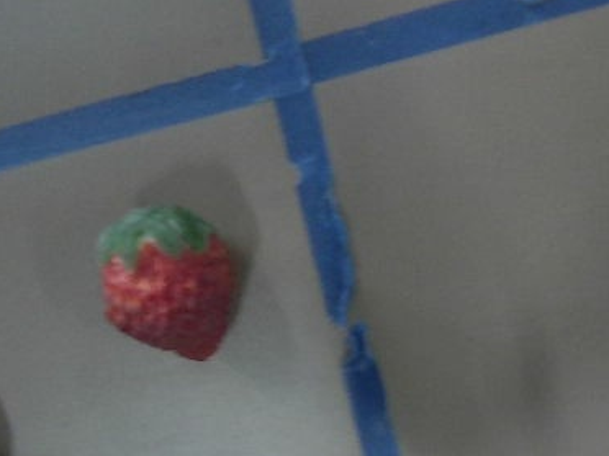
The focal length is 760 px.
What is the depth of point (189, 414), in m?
0.20
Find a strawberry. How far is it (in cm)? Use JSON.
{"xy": [167, 272], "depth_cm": 17.0}
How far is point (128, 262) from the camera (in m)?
0.17
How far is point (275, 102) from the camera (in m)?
0.18
